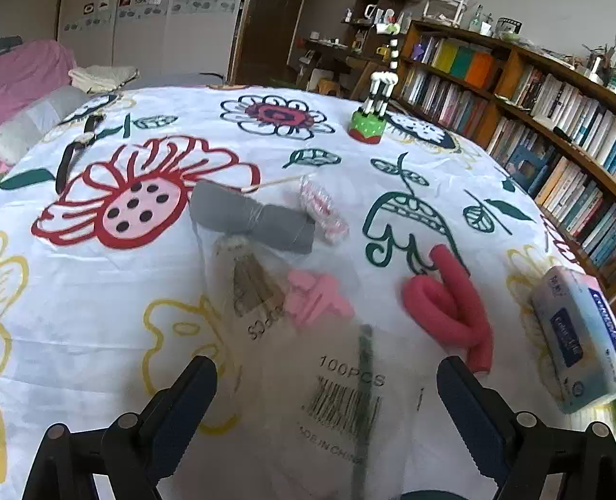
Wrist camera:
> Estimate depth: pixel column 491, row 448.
5.5 cm
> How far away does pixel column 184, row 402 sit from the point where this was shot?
7.9 cm
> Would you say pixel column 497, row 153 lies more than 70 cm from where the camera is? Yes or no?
yes
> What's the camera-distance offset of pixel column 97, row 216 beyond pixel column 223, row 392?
6.0 cm
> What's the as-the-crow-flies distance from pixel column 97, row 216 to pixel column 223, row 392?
16.4 cm
